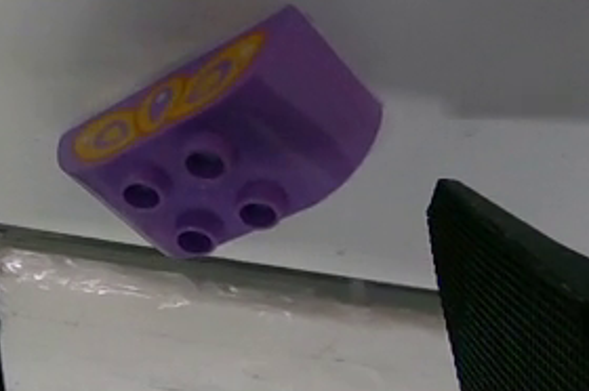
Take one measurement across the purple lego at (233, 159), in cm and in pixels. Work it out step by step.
Actual size ≈ 3.6 cm
Endpoints: (181, 66), (271, 225)
Size in pixels = √((271 - 181)² + (225 - 66)²) = 183 px
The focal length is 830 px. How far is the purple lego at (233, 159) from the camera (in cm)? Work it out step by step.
Distance from the camera = focal length × actual size / size in pixels = 830 × 3.6 / 183 = 16.3 cm
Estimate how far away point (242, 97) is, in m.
0.149
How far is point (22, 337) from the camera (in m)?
0.232
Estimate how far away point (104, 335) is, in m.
0.229
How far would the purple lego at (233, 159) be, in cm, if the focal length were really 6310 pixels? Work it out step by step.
Distance from the camera = focal length × actual size / size in pixels = 6310 × 3.6 / 183 = 124.1 cm
